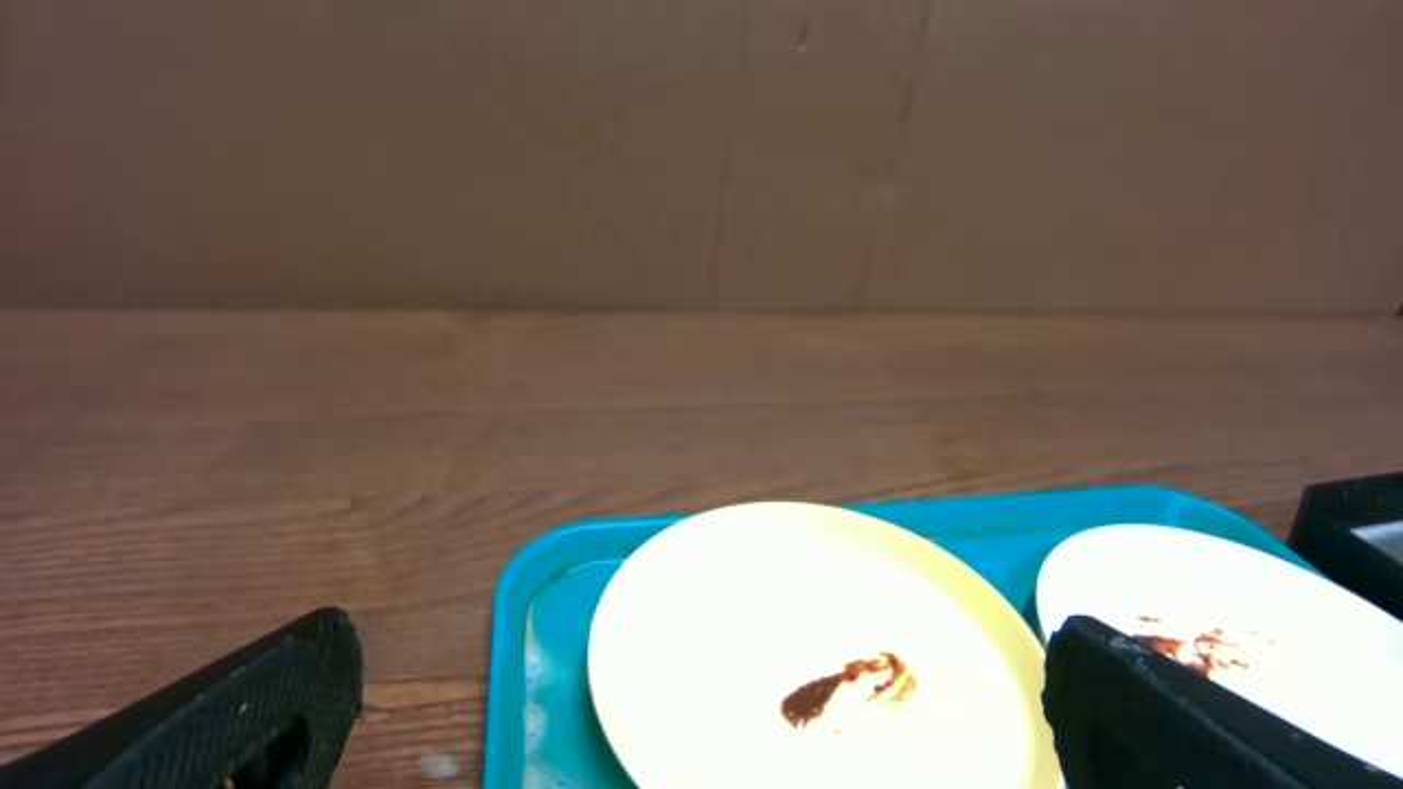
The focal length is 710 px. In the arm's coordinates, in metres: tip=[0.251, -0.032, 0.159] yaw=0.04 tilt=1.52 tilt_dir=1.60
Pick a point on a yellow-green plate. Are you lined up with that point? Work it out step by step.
Yellow-green plate: at (812, 660)
Going straight down, the gripper lands: below the image
Error right in the image ≈ 0.064 m
Error up in the image ≈ 0.141 m
Image right, in the arm's axes = (cos(yaw), sin(yaw)) = (cos(0.04), sin(0.04)) = (0.999, 0.040)
Image up, in the arm's axes = (-sin(yaw), cos(yaw)) = (-0.040, 0.999)
Move = error right × image right + error up × image up = 0.064 × (0.999, 0.040) + 0.141 × (-0.040, 0.999) = (0.058, 0.143) m
Goal = tip + move = (0.251, -0.032) + (0.058, 0.143) = (0.309, 0.111) m
Distance to move = √(0.058² + 0.143²) = 0.154 m
Lined up (within 0.02 m)? 0.154 ≥ 0.02, so no
